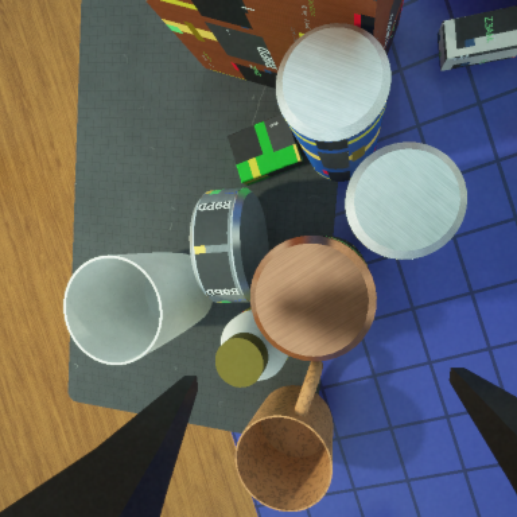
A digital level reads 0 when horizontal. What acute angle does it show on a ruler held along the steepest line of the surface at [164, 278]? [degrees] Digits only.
90
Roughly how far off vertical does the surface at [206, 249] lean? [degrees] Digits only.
89
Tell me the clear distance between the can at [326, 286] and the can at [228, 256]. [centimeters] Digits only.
1.5
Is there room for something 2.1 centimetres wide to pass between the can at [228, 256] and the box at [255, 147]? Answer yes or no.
No.
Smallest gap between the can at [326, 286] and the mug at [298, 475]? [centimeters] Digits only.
2.9
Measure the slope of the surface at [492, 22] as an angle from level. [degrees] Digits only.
0
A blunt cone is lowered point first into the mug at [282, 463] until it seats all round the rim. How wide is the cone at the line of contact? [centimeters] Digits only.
6.9
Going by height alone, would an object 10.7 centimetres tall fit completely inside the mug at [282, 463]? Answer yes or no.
No.
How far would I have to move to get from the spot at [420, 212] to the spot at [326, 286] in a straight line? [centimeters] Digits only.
5.6
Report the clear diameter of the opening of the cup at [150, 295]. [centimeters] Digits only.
7.0
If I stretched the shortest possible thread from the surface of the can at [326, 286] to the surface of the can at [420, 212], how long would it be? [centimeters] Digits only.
0.6
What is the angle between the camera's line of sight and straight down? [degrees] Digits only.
16
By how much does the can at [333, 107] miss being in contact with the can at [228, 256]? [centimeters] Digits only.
4.8
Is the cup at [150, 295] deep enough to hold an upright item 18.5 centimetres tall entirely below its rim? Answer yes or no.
No.
